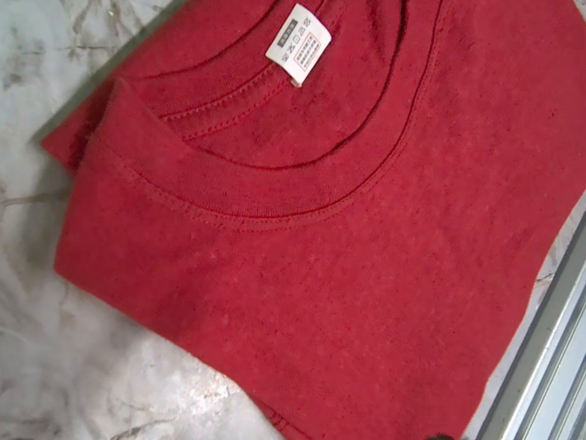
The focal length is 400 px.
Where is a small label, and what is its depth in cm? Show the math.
Pixel: (302, 42)
Edge pixels: (283, 67), (316, 18)
Apparent span = sqrt((316 - 283)^2 + (67 - 18)^2) = 59 px
Physical span ≈ 2.6 cm
Depth = focal length * physical span / apparent span = 400 * 2.6 / 59 = 17.6 cm
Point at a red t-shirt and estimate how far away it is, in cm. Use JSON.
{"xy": [321, 231], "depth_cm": 16.9}
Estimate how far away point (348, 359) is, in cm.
17.9
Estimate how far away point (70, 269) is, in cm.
13.1
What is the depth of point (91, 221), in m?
0.132
